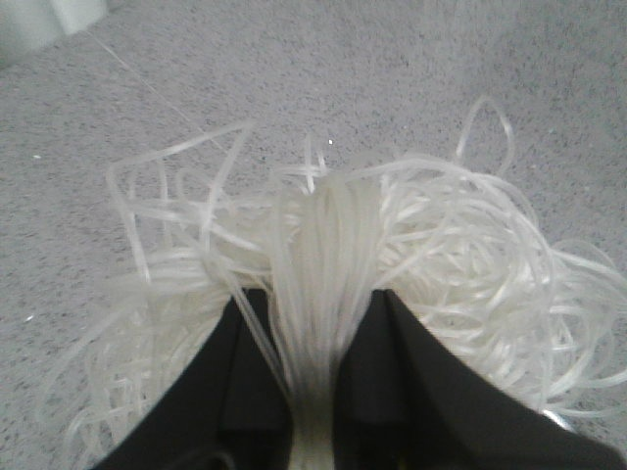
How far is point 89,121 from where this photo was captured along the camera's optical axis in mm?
352

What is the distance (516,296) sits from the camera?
0.155 m

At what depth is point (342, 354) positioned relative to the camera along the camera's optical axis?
0.318 ft

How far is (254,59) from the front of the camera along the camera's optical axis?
39.1 centimetres

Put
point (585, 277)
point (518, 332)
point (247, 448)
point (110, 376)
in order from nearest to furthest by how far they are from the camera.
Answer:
1. point (247, 448)
2. point (518, 332)
3. point (110, 376)
4. point (585, 277)

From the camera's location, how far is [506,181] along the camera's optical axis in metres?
0.332

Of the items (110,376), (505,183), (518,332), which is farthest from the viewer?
(505,183)

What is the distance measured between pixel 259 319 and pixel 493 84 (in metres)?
0.342

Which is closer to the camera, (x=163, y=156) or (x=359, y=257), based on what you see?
(x=359, y=257)

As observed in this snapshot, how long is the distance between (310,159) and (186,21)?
0.182m

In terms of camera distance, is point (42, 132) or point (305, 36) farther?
point (305, 36)

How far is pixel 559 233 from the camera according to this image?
312mm

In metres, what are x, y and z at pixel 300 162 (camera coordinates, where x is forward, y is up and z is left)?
(0.338, 0.036, 0.010)

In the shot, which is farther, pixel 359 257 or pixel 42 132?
pixel 42 132

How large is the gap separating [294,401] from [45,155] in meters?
0.312

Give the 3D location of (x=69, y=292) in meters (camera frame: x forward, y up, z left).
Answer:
(0.284, -0.046, 0.144)

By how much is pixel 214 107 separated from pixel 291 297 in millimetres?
286

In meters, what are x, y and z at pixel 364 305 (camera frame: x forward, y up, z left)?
(0.106, -0.021, -0.011)

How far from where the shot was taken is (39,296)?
283mm

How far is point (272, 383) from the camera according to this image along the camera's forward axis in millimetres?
81

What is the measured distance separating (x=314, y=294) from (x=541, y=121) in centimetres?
31.9

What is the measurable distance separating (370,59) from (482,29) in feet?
0.343

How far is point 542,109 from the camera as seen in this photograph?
14.48 inches
